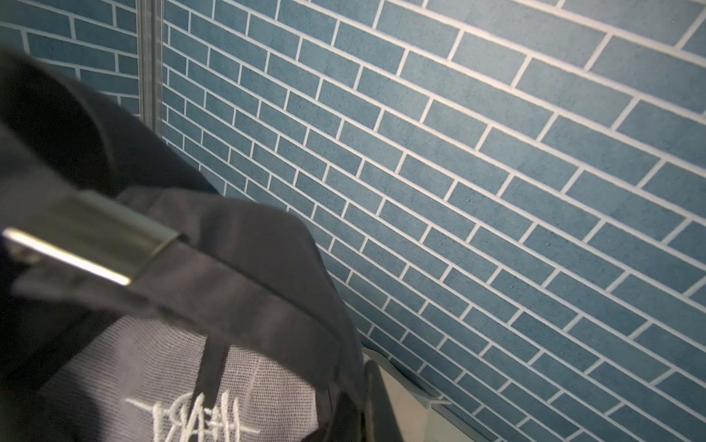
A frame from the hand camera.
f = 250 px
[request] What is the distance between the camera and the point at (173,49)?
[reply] around 0.567 meters
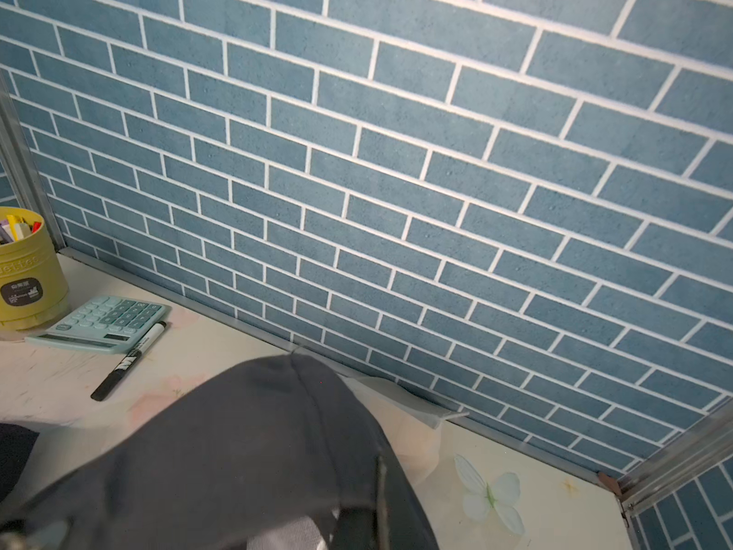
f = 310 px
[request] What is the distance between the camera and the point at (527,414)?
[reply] around 0.524 meters
